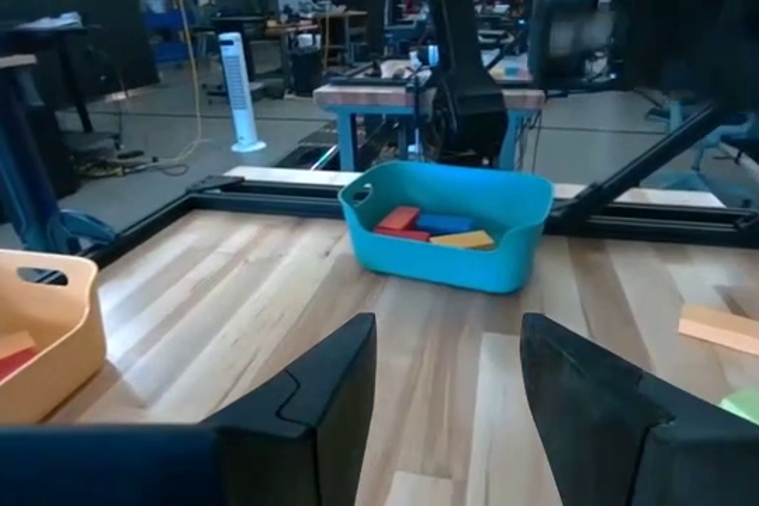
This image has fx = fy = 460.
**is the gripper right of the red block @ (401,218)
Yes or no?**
yes

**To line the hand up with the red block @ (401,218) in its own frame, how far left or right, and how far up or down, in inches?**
In the gripper frame, pointing the fingers straight at the red block @ (401,218) calls for a shift of 0.9 in left and 3.1 in down.

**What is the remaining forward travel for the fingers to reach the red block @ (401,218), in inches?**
Depth-wise, along the approach, the red block @ (401,218) lies in front of the fingers by 15.9 in.

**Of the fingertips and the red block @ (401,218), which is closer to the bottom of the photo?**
The fingertips are closer to the bottom edge than the red block @ (401,218).

